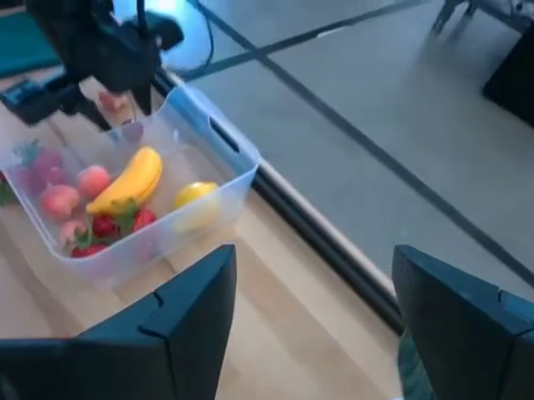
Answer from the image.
<question>If the gripper moves 47 centimeters in the direction it points, is it still short of the yellow banana at (127, 181), or not? Write 1 for yes and 0 for no.</question>
<answer>0</answer>
<question>how far is the yellow banana at (127, 181) off the gripper centerline, left or right? Give it in cm. Round it.</question>
<answer>Left by 18 centimeters.</answer>
